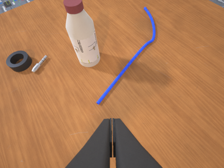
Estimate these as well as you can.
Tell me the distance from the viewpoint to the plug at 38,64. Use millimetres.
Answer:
From where the picture was taken, the plug at 38,64 is about 336 millimetres away.
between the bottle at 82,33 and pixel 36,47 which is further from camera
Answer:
Ranking the bottle at 82,33 and pixel 36,47 by depth, the farther comes out as pixel 36,47.
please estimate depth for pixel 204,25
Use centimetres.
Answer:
From the viewpoint of this photo, pixel 204,25 is 38.6 centimetres away.
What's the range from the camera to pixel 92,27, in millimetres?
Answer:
Relative to the camera, pixel 92,27 sits at a depth of 258 millimetres.
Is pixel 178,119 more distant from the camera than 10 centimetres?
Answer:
Yes.
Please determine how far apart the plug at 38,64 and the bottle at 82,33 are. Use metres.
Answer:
A string stretched from the plug at 38,64 to the bottle at 82,33 would measure 0.155 metres.
